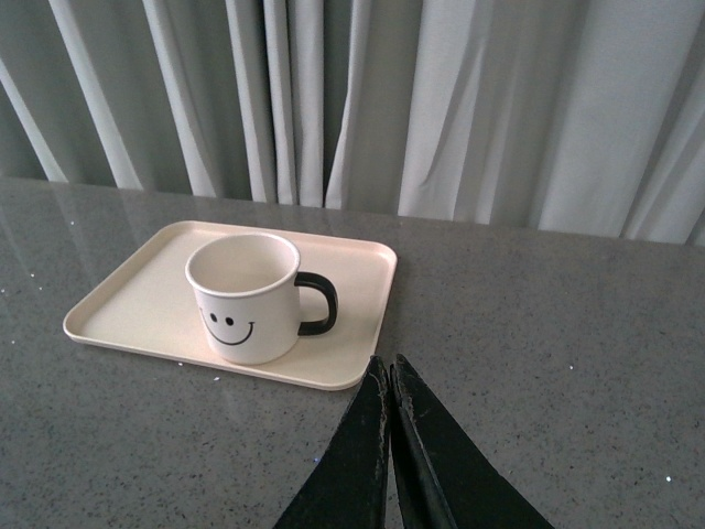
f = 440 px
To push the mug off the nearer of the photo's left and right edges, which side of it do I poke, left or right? Right.
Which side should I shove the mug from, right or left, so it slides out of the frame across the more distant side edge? Left.
